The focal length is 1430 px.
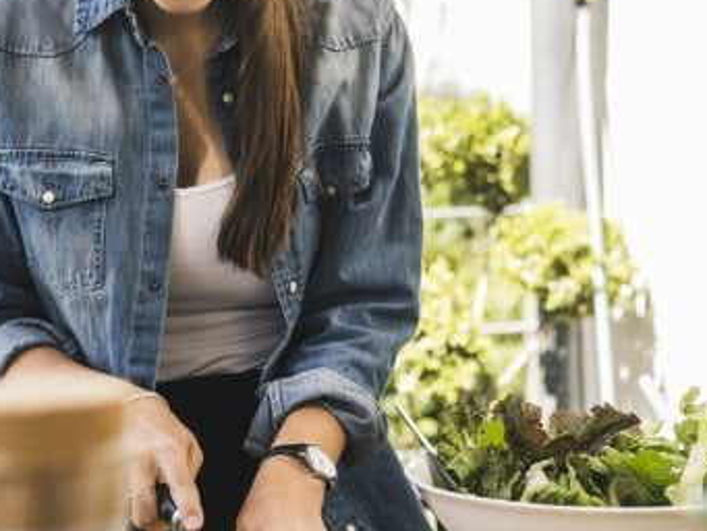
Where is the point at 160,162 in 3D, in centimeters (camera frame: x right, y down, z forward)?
(-24, -13, 177)

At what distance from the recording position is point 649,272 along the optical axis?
4.09m

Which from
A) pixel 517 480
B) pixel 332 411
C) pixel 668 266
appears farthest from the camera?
pixel 668 266

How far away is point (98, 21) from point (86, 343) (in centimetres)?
40

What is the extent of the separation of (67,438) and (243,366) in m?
1.30

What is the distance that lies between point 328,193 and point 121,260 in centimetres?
27

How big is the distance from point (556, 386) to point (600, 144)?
76 cm

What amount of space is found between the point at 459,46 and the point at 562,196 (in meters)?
0.68

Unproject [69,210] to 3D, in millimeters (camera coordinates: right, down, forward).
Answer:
(-347, -67, 1739)

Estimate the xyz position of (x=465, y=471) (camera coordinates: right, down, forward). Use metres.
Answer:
(0.11, 0.20, 1.36)

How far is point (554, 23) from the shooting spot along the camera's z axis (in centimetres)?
427

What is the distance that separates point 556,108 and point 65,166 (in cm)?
276

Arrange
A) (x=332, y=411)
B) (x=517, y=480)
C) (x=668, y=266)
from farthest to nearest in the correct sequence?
(x=668, y=266) → (x=332, y=411) → (x=517, y=480)

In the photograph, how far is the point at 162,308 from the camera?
1.76 metres

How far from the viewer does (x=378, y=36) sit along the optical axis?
1.85 meters

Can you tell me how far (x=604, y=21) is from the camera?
4.30 m

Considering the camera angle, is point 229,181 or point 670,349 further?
point 670,349

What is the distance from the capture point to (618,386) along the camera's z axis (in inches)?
168

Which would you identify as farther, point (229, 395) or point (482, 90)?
point (482, 90)

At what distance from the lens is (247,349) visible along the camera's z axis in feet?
6.03

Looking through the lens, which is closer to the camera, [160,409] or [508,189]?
[160,409]

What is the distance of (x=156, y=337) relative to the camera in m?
1.76

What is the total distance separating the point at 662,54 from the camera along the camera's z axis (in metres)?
3.93
